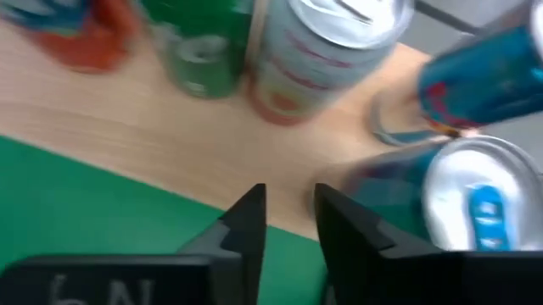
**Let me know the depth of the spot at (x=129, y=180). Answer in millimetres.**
The camera is 207 mm from the spot at (x=129, y=180).

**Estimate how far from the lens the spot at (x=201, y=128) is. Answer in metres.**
Close to 0.215 m.

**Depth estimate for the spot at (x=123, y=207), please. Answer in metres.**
The depth is 0.333 m.

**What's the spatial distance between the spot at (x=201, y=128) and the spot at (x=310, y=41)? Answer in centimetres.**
Estimated: 12.7 cm.

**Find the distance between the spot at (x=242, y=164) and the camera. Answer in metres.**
Roughly 0.217 m.

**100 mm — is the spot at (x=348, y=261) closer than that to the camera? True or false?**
true

